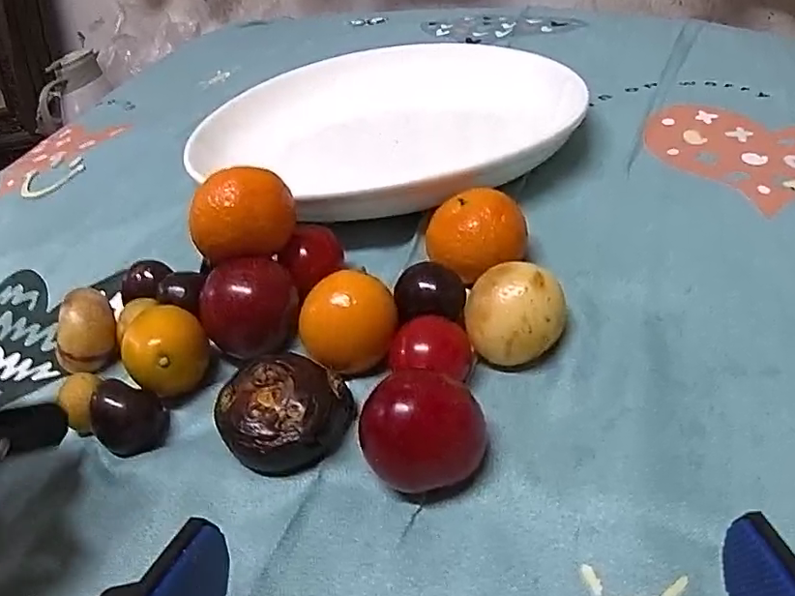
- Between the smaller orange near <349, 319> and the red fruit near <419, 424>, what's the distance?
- around 2.3 in
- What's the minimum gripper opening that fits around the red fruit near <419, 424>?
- around 1.5 in
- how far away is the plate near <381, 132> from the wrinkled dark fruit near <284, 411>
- around 9.8 in
